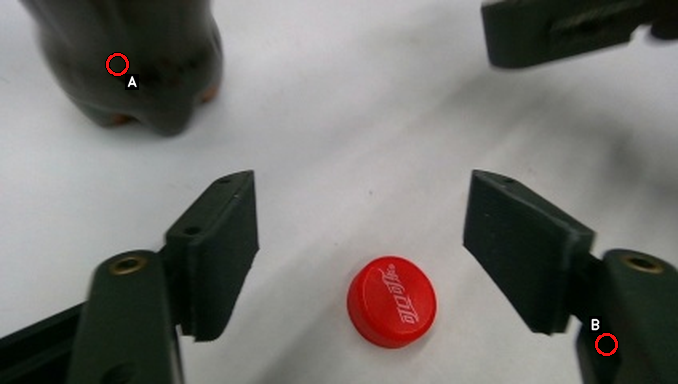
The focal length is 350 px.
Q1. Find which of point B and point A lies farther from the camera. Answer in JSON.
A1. {"value": "point A"}

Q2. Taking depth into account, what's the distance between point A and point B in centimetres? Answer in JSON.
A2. {"value_cm": 15.3}

